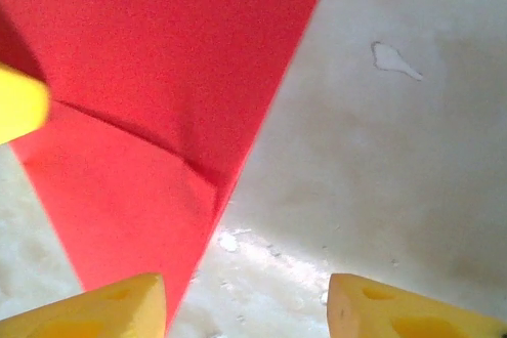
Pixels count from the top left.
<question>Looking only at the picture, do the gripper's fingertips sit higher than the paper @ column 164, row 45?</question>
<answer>No.</answer>
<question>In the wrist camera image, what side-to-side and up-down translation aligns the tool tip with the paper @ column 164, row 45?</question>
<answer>About 2.7 cm to the left and 4.3 cm up.</answer>
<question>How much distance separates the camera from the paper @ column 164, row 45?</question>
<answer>Roughly 13.2 cm from the viewpoint.</answer>
